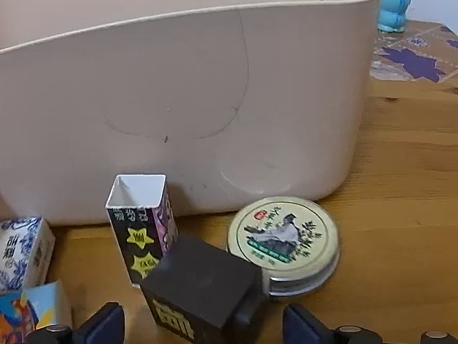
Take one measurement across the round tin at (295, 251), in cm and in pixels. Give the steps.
Physical span ≈ 5.2 cm
Edges: (252, 204), (324, 282)
Span in pixels = √((324 − 252)² + (282 − 204)²) = 106 px
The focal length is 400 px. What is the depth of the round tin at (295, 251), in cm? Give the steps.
Distance = focal length × physical span ÷ span in pixels = 400 × 5.2 ÷ 106 = 19.6 cm
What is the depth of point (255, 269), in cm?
15.5
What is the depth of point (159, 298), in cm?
15.2
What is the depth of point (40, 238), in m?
0.197
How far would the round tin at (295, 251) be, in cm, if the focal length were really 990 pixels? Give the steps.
Distance = focal length × physical span ÷ span in pixels = 990 × 5.2 ÷ 106 = 48.6 cm
